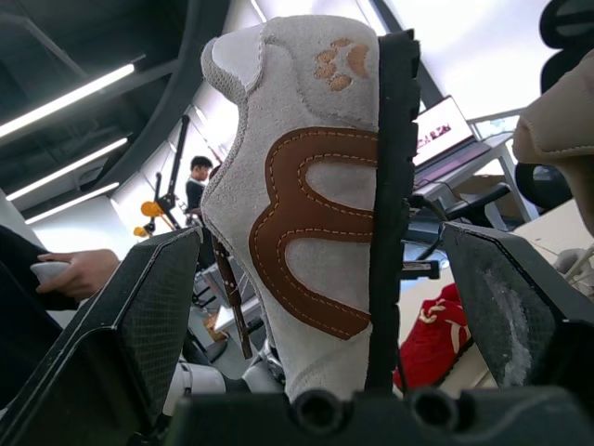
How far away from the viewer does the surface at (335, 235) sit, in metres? 0.112 metres
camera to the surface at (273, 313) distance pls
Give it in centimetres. 11.7 centimetres
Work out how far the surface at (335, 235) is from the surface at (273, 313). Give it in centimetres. 3.2 centimetres
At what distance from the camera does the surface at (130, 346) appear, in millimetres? 63 millimetres
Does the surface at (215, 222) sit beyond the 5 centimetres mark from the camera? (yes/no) Yes
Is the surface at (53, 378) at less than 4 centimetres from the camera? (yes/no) No
